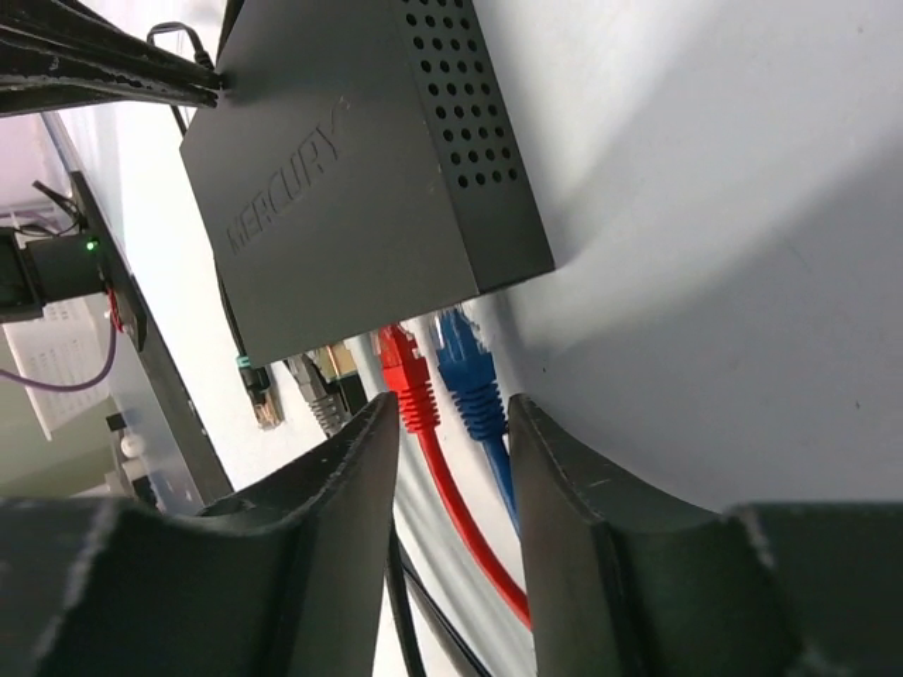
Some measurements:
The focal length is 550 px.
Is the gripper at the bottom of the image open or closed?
Partly open
How far is the red plug at (x=407, y=374) from my fingertips? In millimetres, please. Roughly is fine. Return JSON.
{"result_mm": 23}
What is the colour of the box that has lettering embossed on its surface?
Black
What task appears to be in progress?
A robot appears to be plugging network cables into a device or unplugging them from it.
